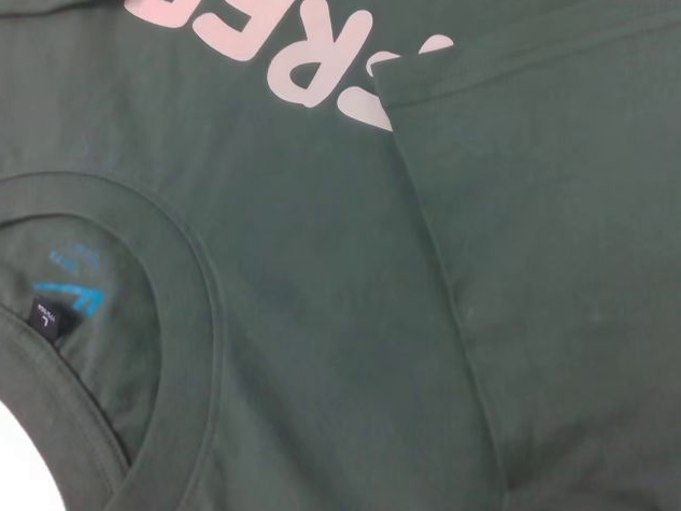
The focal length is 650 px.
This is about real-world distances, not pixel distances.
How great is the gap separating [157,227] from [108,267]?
0.083 ft

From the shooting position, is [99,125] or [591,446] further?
[99,125]

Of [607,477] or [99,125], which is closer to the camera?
[607,477]

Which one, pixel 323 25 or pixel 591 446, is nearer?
pixel 591 446

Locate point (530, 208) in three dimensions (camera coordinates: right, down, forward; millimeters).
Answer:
(71, -18, 243)

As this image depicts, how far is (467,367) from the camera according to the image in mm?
229

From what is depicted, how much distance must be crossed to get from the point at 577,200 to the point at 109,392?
0.190m

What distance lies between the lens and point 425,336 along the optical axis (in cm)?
23.6

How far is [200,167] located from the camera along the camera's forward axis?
0.911 ft

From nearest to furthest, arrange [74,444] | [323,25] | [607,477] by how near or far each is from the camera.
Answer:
[607,477] → [74,444] → [323,25]

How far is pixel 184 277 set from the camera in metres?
0.260

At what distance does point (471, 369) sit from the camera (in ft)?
0.747

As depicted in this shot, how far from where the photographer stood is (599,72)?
256 mm

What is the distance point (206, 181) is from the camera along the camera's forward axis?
27.5cm

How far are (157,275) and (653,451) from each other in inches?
7.47

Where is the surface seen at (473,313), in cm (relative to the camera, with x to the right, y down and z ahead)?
(4.8, 2.1, 23.4)

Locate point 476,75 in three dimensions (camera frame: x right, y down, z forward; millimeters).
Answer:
(55, -73, 266)

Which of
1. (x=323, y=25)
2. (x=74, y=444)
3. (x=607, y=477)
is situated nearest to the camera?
(x=607, y=477)

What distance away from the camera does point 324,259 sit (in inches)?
9.95

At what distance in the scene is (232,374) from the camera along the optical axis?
0.799 ft

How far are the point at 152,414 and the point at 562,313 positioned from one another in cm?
15.4

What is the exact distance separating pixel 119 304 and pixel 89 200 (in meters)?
0.050

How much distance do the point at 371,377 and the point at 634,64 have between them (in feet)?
0.518
